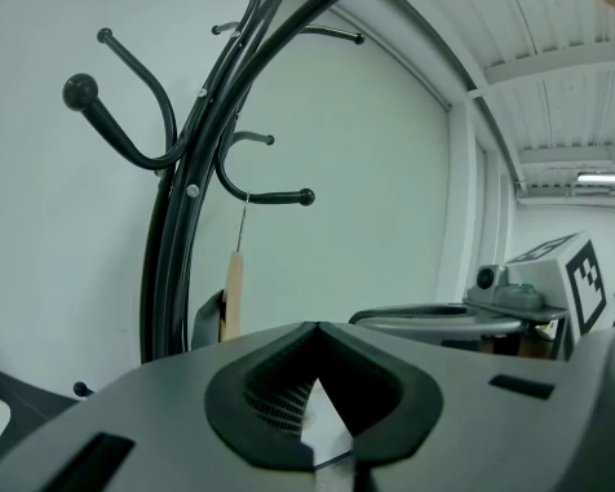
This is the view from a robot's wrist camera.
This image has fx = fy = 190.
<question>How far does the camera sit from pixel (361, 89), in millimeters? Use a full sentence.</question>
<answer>In camera coordinates, pixel (361, 89) has a depth of 816 mm.</answer>
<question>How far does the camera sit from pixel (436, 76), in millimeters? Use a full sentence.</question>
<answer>In camera coordinates, pixel (436, 76) has a depth of 1006 mm.</answer>
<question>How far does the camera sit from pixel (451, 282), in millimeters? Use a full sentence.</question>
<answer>In camera coordinates, pixel (451, 282) has a depth of 1279 mm.</answer>
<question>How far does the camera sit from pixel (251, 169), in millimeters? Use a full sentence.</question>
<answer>In camera coordinates, pixel (251, 169) has a depth of 647 mm.</answer>
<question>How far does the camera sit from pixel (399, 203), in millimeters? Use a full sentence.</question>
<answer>In camera coordinates, pixel (399, 203) has a depth of 1037 mm.</answer>
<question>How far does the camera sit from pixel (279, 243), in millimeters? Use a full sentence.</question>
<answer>In camera coordinates, pixel (279, 243) has a depth of 733 mm.</answer>
